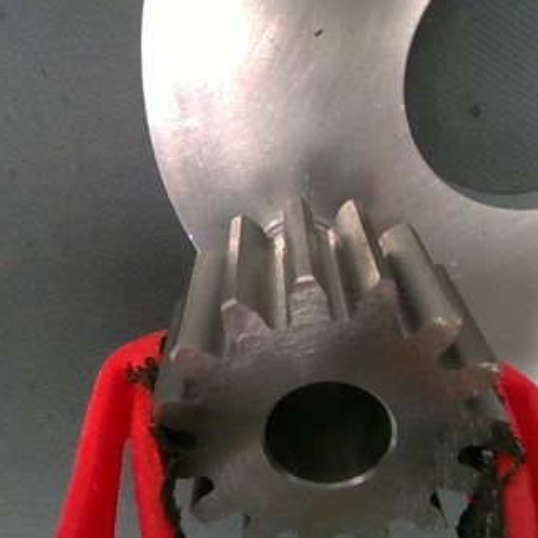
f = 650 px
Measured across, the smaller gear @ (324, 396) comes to 39mm.
